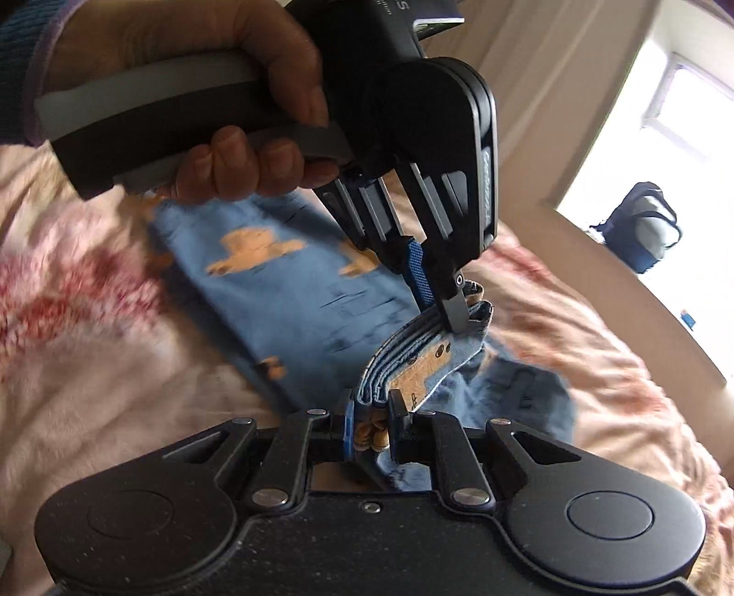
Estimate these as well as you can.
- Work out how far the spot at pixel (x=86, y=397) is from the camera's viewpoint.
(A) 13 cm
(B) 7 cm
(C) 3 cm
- (A) 13 cm
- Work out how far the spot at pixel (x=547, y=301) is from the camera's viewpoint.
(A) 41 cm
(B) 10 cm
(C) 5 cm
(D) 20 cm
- (A) 41 cm
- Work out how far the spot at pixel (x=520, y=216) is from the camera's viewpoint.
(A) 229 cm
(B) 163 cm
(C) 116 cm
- (B) 163 cm
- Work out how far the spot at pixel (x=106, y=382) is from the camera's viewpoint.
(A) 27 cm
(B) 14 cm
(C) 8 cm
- (B) 14 cm
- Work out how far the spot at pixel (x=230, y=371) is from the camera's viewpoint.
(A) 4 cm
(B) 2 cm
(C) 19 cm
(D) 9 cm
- (C) 19 cm
